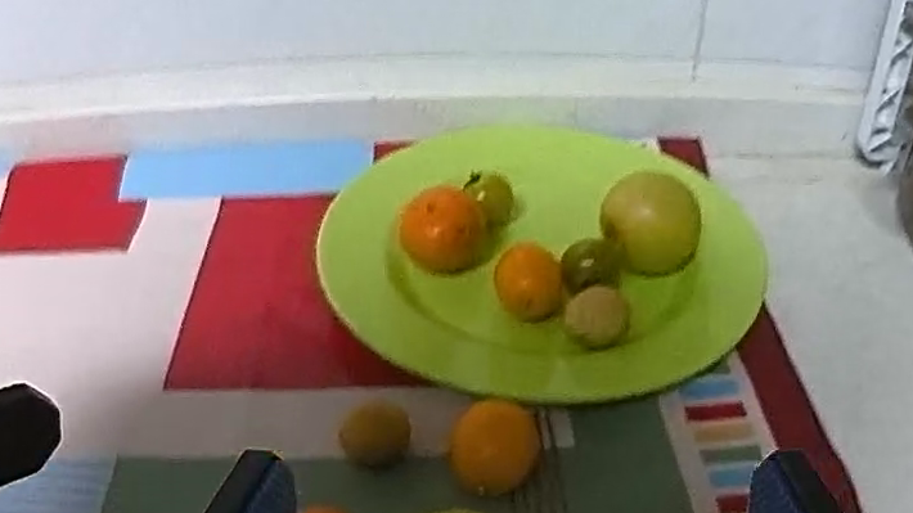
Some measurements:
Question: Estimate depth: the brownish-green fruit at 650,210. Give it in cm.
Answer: 36.9 cm.

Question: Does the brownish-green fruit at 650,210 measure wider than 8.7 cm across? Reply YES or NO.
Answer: NO.

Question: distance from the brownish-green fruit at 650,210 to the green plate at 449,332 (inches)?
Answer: 4.3 in.

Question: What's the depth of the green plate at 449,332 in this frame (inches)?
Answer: 13.8 in.

